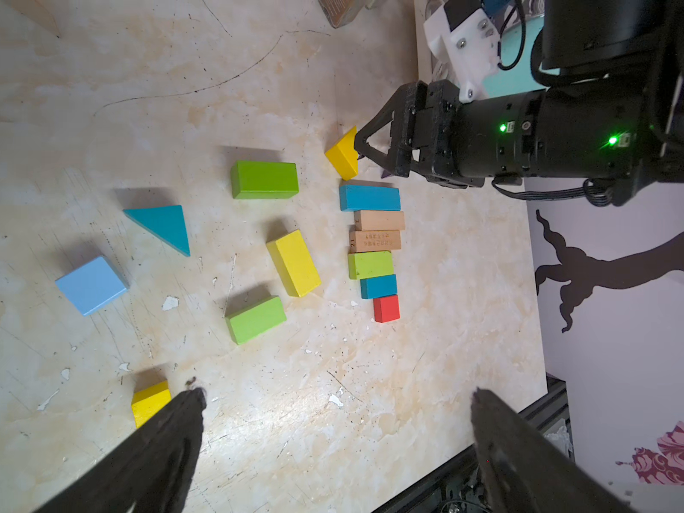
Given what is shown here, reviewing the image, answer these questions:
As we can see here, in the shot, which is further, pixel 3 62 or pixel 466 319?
pixel 466 319

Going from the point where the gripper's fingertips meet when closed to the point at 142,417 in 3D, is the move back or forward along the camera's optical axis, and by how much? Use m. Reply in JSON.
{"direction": "forward", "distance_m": 0.118}

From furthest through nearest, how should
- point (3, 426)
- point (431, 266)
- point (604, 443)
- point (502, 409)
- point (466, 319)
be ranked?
1. point (604, 443)
2. point (466, 319)
3. point (431, 266)
4. point (3, 426)
5. point (502, 409)

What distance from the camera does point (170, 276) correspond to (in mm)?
249

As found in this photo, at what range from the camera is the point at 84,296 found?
0.19m

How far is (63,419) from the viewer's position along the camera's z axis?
0.21 meters

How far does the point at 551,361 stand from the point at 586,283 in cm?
18.5

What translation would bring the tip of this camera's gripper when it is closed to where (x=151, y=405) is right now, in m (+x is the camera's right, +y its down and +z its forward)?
(-0.143, 0.060, 0.121)

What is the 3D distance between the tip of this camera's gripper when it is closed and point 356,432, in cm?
29.4

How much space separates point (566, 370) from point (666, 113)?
668 mm

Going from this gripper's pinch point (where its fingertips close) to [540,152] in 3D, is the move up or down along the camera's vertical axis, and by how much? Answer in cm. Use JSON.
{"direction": "up", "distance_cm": 11.2}

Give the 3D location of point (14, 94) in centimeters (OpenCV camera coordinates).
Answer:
(-24.3, -11.2, 19.8)

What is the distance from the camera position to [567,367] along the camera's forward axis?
2.157 feet

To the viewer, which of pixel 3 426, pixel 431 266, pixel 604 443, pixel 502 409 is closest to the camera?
pixel 502 409

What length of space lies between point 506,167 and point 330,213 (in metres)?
0.19

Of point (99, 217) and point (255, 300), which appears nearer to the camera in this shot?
point (99, 217)

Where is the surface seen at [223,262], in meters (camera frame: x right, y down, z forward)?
(-0.116, 0.005, 0.275)

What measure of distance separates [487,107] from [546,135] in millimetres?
50

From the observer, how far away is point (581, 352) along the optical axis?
634mm

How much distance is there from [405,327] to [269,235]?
8.91 inches

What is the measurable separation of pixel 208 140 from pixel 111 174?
8.7cm

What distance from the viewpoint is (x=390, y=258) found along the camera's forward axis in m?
0.38

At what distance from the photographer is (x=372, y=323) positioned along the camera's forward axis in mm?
375

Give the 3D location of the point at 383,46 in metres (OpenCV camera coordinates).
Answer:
(0.060, -0.290, 0.415)

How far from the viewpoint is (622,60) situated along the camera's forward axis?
15.5 centimetres

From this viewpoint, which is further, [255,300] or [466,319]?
[466,319]

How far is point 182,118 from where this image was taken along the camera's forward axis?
0.858ft
